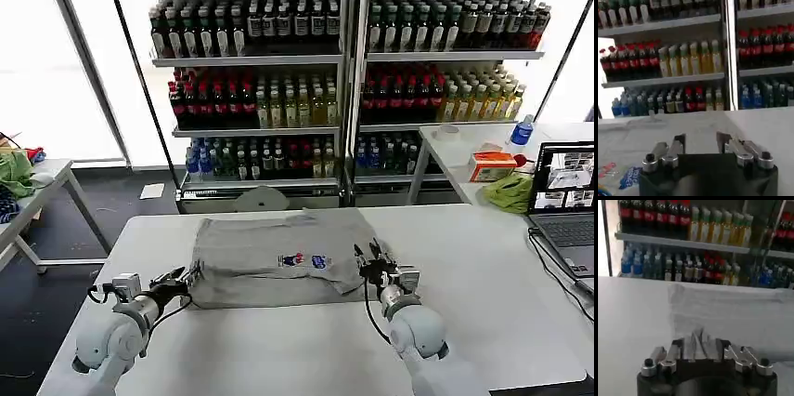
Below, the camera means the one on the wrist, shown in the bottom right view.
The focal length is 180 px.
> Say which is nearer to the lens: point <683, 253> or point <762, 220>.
Closer: point <762, 220>
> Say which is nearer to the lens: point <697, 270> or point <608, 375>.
Closer: point <608, 375>
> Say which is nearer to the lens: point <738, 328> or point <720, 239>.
Closer: point <738, 328>
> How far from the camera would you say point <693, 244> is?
It's 115.1 centimetres away.
